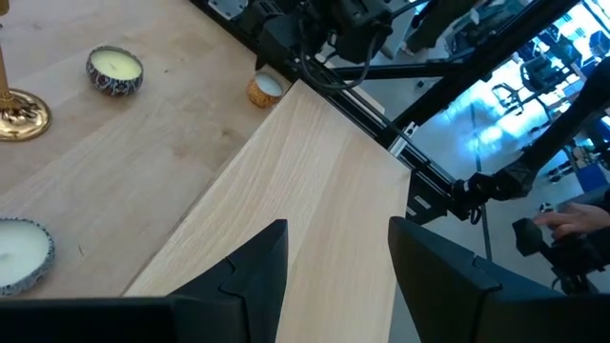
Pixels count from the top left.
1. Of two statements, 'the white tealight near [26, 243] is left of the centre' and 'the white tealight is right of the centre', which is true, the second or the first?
The first
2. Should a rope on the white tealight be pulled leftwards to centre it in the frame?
No
